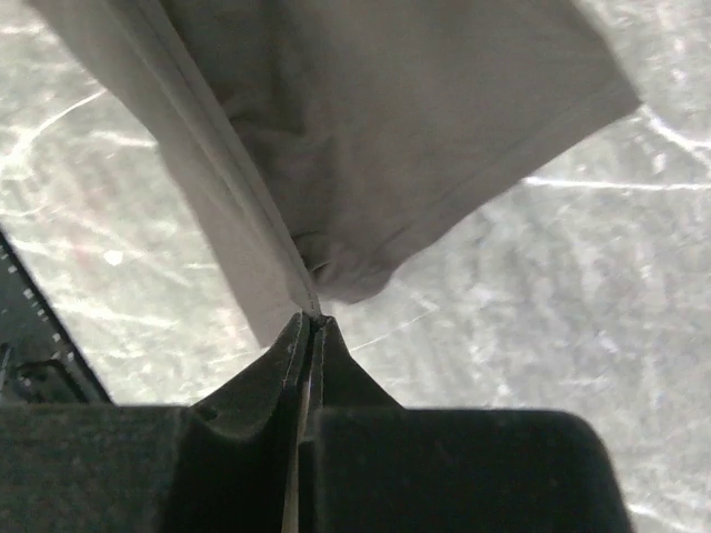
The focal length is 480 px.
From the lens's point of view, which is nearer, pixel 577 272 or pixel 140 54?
pixel 140 54

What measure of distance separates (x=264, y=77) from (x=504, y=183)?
134mm

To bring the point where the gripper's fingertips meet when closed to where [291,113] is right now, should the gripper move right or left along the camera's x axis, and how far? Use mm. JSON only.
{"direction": "left", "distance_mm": 20}

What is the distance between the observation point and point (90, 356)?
1.163 ft

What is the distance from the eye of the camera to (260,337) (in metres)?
0.321

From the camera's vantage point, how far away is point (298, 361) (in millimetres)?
102

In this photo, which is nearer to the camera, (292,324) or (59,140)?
(292,324)

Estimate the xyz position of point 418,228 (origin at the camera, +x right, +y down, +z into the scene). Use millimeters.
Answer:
(34, -21, 268)

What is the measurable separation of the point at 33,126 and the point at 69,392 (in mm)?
206

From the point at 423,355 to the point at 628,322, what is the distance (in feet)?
0.382

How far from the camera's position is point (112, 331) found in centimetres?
34.0

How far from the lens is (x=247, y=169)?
26.0 cm

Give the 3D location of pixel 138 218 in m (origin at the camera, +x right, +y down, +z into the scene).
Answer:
(-0.135, -0.030, 0.293)

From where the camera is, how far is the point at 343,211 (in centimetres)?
26.8

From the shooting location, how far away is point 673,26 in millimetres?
209

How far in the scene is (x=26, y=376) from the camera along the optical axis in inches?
14.37

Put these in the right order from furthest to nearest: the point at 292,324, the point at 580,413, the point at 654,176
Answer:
the point at 580,413 → the point at 654,176 → the point at 292,324

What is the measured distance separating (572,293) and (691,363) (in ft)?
0.267

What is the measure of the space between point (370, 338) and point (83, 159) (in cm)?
20.6

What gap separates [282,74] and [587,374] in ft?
0.802

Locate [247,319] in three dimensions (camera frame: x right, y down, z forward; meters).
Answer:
(-0.072, 0.035, 0.315)

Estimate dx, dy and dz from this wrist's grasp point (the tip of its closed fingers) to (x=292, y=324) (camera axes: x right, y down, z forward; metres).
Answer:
(-0.004, -0.002, -0.017)

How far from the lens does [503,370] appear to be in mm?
303

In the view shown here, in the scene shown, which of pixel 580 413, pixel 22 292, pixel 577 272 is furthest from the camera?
pixel 22 292

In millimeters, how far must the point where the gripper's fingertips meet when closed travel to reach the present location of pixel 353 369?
52

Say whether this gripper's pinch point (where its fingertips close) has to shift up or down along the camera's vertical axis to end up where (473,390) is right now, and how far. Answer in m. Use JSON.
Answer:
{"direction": "down", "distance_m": 0.061}

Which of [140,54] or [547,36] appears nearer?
[547,36]
